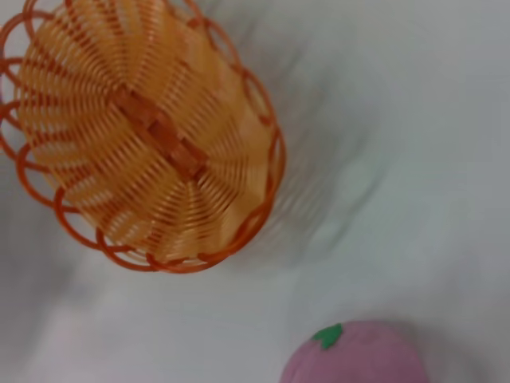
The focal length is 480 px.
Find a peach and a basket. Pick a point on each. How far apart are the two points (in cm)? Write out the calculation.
Peach: at (355, 357), depth: about 18.8 cm
Basket: at (147, 132), depth: about 27.2 cm
Difference in the image plane: about 14.0 cm
Depth difference = 27.2 - 18.8 = 8.4 cm
Straight-line distance = sqrt(difference in the image plane^2 + depth difference^2) = sqrt(14.0^2 + 8.4^2) = 16.3 cm
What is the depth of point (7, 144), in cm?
30.1
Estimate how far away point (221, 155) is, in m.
0.26
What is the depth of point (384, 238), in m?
0.23
